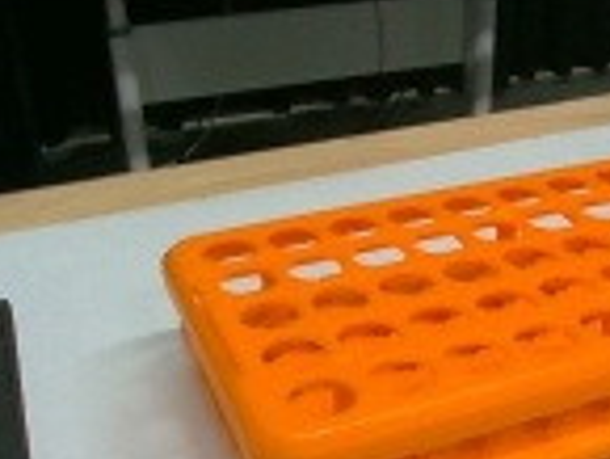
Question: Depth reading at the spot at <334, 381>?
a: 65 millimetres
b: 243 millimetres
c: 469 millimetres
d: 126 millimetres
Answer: b: 243 millimetres

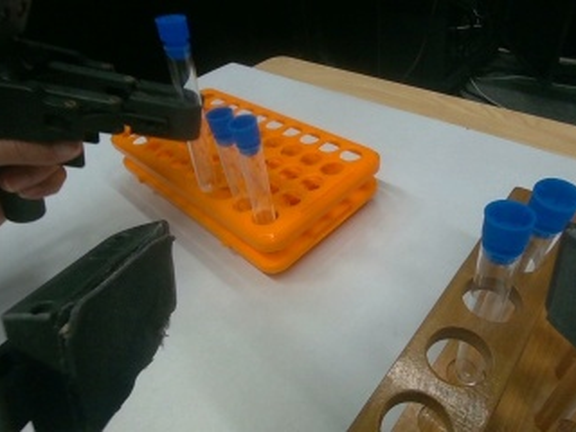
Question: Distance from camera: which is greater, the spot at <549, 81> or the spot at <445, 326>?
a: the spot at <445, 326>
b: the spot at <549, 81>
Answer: b: the spot at <549, 81>

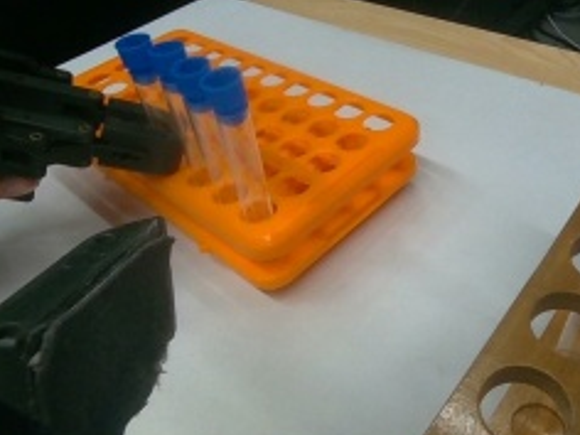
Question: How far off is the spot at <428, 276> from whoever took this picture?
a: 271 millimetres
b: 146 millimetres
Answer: a: 271 millimetres

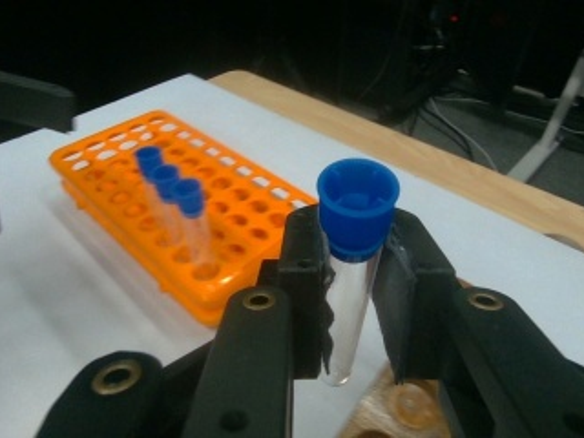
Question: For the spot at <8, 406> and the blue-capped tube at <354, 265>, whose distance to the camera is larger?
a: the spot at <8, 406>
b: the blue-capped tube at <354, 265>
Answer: a: the spot at <8, 406>

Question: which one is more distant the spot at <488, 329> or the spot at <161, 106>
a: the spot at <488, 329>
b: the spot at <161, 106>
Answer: b: the spot at <161, 106>

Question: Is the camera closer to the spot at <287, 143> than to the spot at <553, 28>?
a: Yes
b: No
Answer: a: Yes

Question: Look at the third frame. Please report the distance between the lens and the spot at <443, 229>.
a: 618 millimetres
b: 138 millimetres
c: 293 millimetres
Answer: c: 293 millimetres

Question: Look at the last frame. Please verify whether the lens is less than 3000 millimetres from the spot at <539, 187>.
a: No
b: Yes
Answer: b: Yes

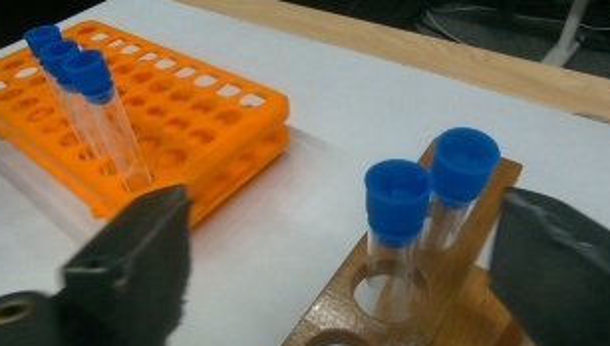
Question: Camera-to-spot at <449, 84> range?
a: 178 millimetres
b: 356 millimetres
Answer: b: 356 millimetres

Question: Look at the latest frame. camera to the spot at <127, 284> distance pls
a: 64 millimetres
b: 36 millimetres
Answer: a: 64 millimetres

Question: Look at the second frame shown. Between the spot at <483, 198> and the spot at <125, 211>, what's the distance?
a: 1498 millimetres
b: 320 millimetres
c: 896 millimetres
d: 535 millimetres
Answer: b: 320 millimetres

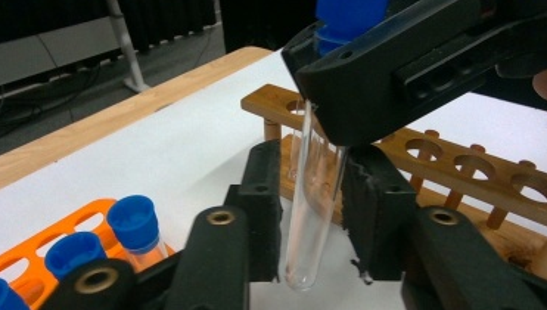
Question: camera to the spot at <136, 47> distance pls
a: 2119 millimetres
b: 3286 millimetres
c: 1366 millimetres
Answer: a: 2119 millimetres

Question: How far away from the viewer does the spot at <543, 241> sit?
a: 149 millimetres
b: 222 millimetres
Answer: b: 222 millimetres

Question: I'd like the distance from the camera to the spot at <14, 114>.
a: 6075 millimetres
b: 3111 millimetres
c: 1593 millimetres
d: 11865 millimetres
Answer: c: 1593 millimetres

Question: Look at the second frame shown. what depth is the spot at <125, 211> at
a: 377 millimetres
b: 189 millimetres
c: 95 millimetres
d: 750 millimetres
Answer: a: 377 millimetres

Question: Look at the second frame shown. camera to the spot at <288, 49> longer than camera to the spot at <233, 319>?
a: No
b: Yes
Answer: b: Yes

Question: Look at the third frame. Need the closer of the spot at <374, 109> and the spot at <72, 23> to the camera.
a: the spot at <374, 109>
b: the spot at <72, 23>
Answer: a: the spot at <374, 109>

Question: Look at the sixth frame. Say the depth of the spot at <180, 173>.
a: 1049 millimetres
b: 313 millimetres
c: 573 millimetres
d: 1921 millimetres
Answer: b: 313 millimetres

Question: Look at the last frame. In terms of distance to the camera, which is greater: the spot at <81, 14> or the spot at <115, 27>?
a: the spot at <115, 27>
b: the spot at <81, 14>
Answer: b: the spot at <81, 14>

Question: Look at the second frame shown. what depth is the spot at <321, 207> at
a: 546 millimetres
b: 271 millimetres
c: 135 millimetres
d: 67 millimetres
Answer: b: 271 millimetres

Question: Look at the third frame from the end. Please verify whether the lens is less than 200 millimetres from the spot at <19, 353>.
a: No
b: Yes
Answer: a: No

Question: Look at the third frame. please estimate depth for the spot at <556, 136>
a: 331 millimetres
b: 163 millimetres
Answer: a: 331 millimetres

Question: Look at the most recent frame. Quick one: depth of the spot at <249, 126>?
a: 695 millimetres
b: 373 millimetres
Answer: b: 373 millimetres

